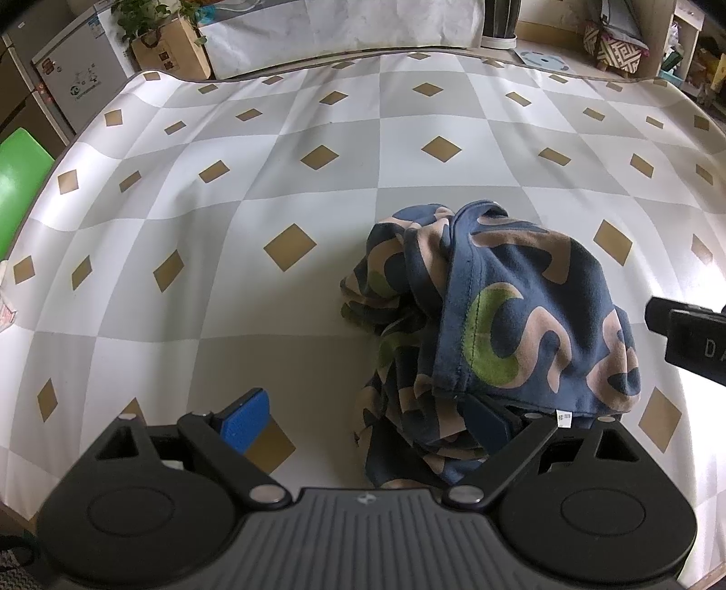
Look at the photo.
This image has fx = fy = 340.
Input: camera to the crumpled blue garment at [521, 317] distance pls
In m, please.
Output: 0.162 m
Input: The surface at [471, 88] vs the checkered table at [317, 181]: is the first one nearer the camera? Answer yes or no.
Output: No
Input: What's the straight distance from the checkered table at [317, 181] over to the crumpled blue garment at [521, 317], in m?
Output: 0.332 m
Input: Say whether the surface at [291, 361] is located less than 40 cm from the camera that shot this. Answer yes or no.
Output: Yes
